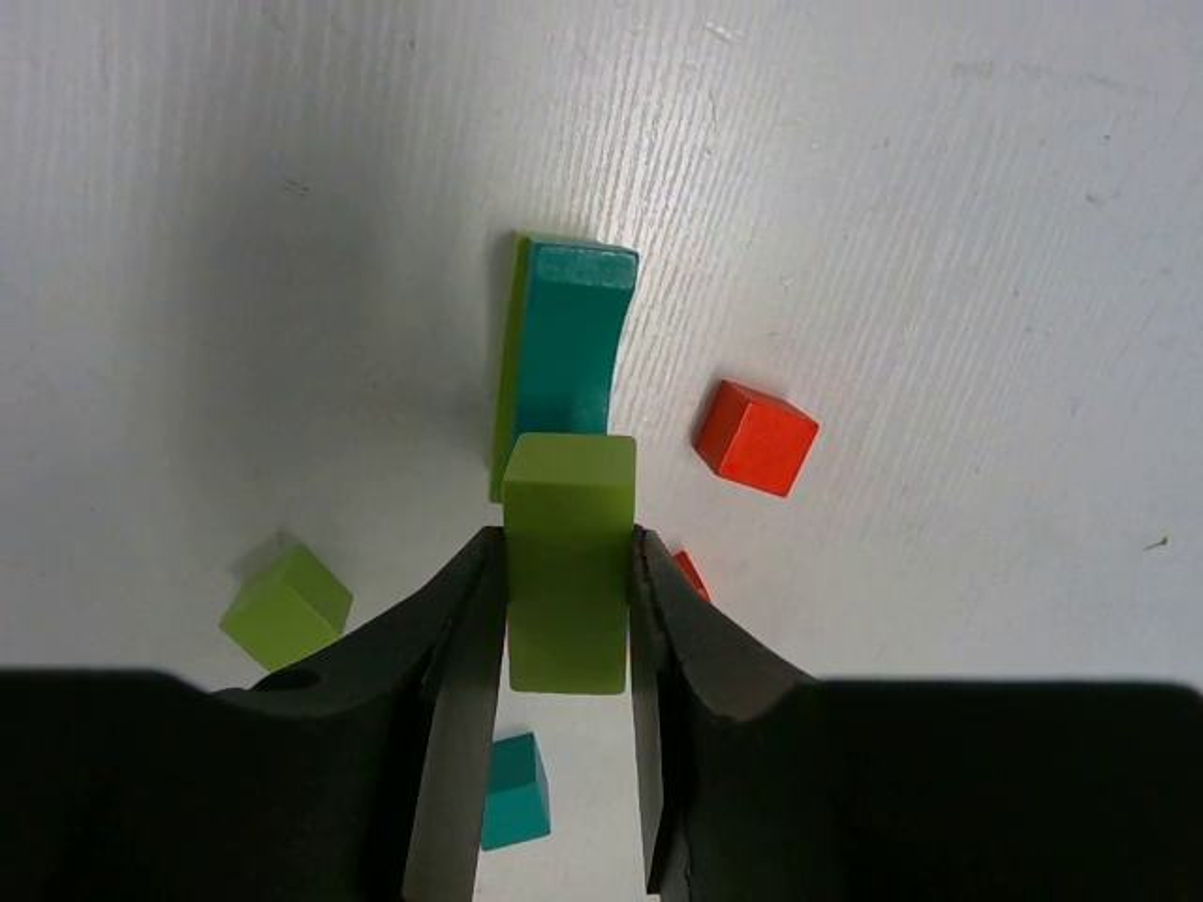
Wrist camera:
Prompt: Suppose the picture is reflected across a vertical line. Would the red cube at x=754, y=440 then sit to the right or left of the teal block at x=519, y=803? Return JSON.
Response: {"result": "left"}

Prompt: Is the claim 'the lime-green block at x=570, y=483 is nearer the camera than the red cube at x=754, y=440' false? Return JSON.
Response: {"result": "no"}

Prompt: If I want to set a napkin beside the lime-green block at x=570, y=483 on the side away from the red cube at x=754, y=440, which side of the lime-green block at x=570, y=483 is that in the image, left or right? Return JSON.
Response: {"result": "left"}

